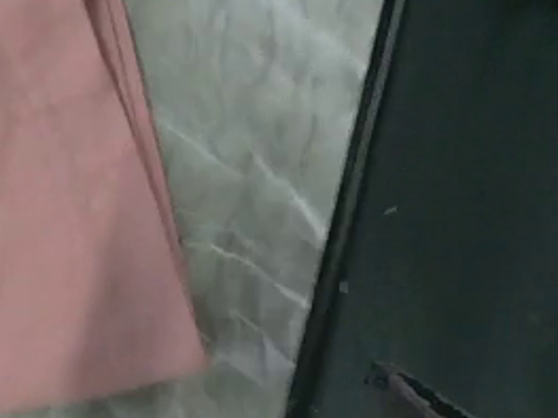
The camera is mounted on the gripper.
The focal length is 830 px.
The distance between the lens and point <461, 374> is 24.5 centimetres.
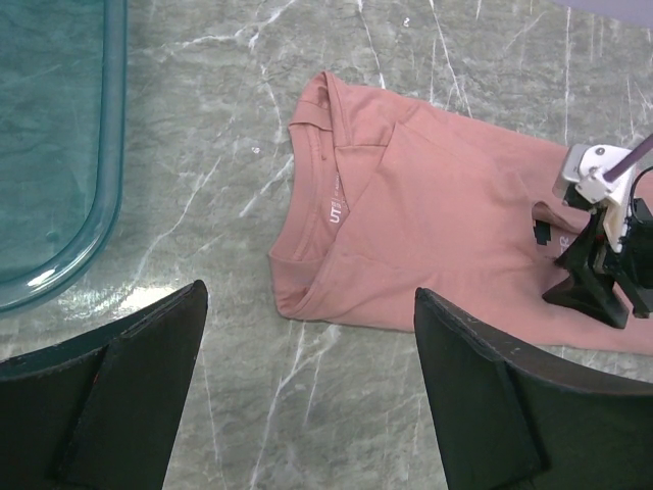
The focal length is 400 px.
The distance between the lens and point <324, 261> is 34.4 centimetres.
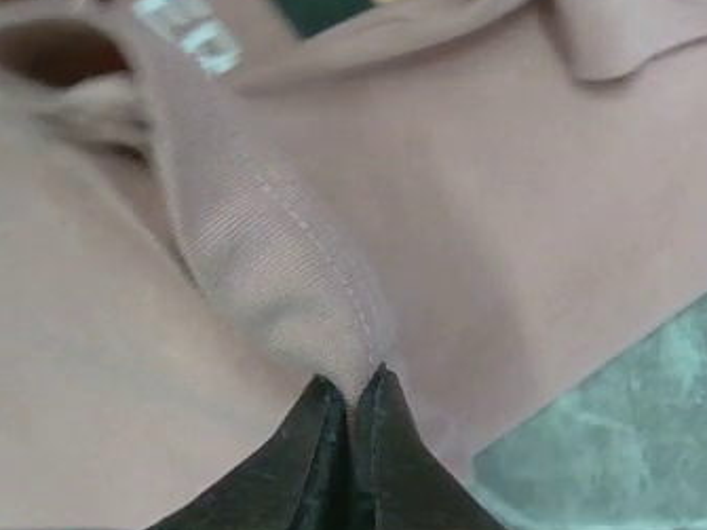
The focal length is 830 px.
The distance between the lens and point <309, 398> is 12.5 centimetres.
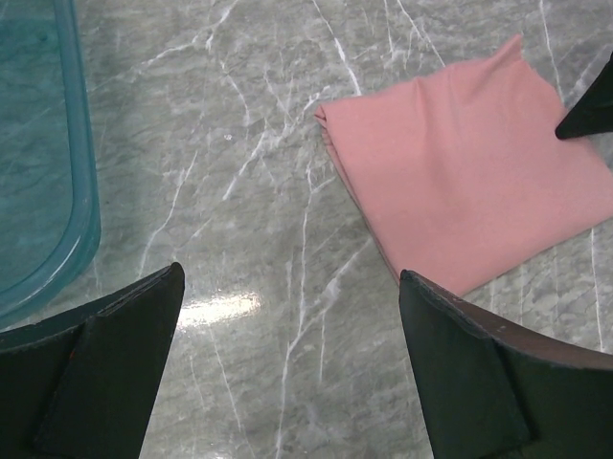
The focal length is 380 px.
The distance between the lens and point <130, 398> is 10.6 centimetres.
